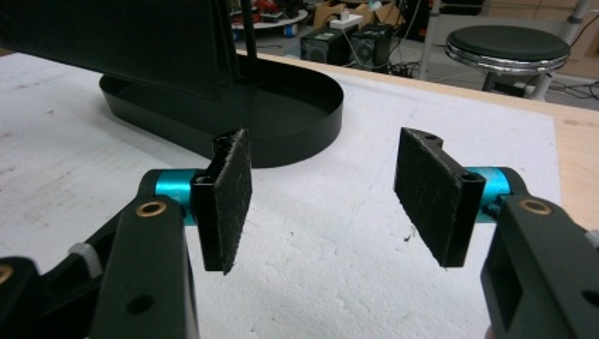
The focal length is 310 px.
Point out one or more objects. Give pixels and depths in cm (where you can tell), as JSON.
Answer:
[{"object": "case", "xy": [141, 43]}, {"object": "tray", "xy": [283, 120], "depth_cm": 31.1}]

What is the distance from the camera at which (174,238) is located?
6.2 cm

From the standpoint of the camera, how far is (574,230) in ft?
0.211

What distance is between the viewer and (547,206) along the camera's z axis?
72 millimetres

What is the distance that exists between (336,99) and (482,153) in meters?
0.141

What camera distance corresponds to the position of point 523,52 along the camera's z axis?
779mm

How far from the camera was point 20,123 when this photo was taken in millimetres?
333

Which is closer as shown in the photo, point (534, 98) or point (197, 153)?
point (197, 153)

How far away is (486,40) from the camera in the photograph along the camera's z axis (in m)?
0.855

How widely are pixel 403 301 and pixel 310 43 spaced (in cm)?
159.7

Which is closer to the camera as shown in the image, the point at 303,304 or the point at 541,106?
the point at 303,304

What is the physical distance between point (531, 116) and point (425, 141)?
28.9cm

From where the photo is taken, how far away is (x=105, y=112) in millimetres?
347

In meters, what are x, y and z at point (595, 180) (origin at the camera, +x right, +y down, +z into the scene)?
(0.240, 0.008, 0.246)

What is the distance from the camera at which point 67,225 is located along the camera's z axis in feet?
0.694

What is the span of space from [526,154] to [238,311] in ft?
0.841

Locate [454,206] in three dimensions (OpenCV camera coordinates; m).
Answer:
(0.040, 0.009, 0.078)

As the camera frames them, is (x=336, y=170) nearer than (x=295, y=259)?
No
